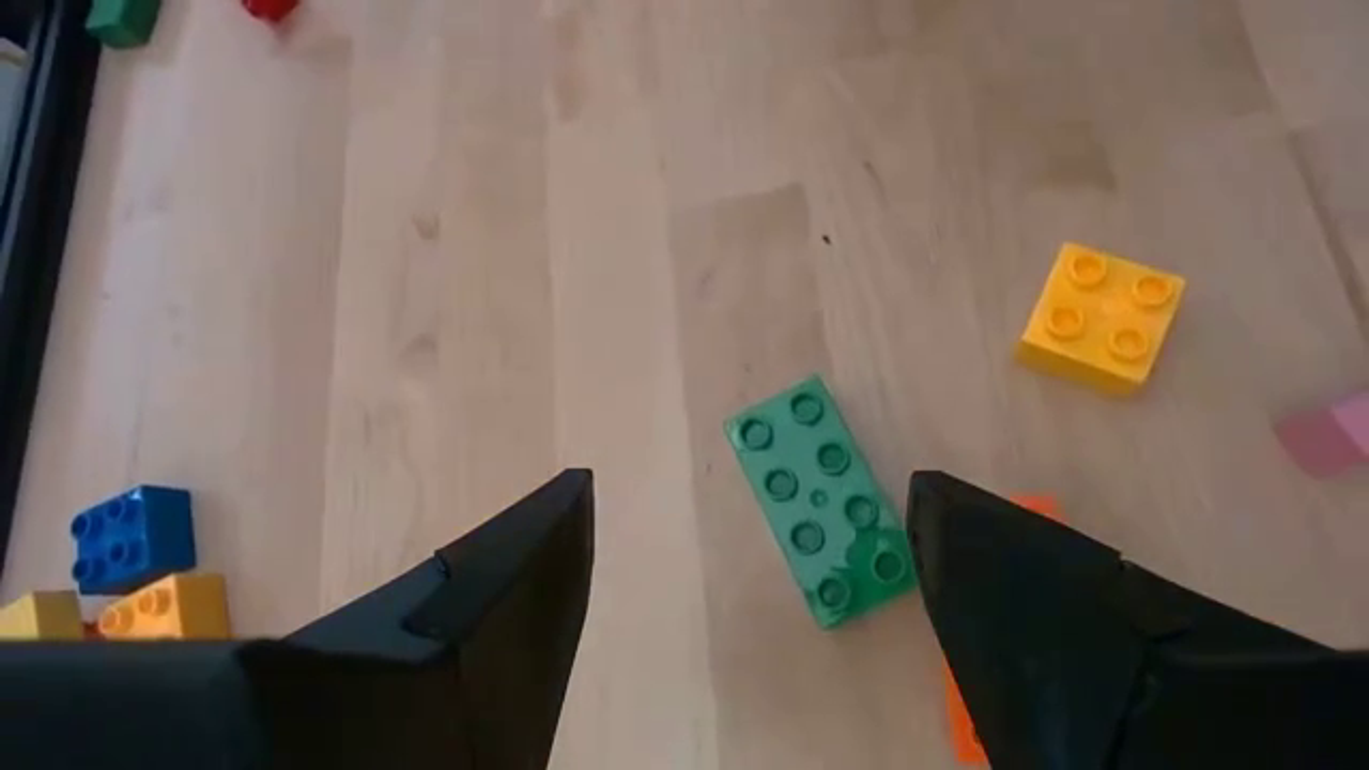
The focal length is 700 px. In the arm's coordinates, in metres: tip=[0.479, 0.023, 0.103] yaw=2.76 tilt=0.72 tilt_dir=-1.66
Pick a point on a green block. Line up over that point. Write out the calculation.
Green block: at (824, 499)
Where the gripper would land: (806, 563)
Gap right in the picture: about 0.006 m
Gap up in the picture: about 0.017 m
Picture right, in the arm's axes = (cos(yaw), sin(yaw)) = (cos(2.76), sin(2.76)) = (-0.928, 0.372)
Picture up, in the arm's axes = (-sin(yaw), cos(yaw)) = (-0.372, -0.928)
Move = gap right * picture right + gap up * picture up = 0.006 * (-0.928, 0.372) + 0.017 * (-0.372, -0.928) = (-0.012, -0.014) m
New position = tip + move = (0.479, 0.023) + (-0.012, -0.014) = (0.467, 0.009) m
Distance to move = sqrt((-0.012)^2 + (-0.014)^2) = 0.018 m
Lined up before moving (within 0.02 m)? 0.018 < 0.02, so yes
